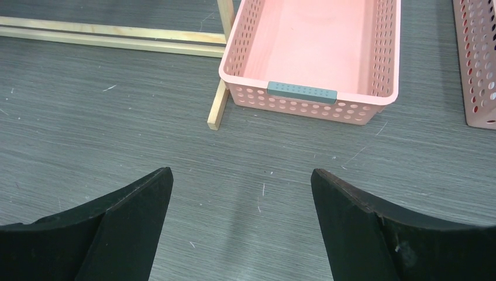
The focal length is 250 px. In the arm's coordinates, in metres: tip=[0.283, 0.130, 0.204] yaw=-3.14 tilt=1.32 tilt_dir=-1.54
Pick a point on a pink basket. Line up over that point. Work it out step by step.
Pink basket: at (310, 62)
Spot straight below the gripper: (259, 221)
Offset right in the image ~ 0.089 m
Offset up in the image ~ 0.241 m
Image right, in the arm's axes = (cos(yaw), sin(yaw)) = (cos(-3.14), sin(-3.14)) = (-1.000, -0.002)
Image up, in the arm's axes = (-sin(yaw), cos(yaw)) = (0.002, -1.000)
Move = offset right * image right + offset up * image up = 0.089 * (-1.000, -0.002) + 0.241 * (0.002, -1.000) = (-0.089, -0.241) m
Goal = tip + move = (0.283, 0.130) + (-0.089, -0.241) = (0.194, -0.111) m
Distance to move = sqrt((-0.089)**2 + (-0.241)**2) = 0.257 m
Already lined up (within 0.02 m)? 0.257 >= 0.02, so no
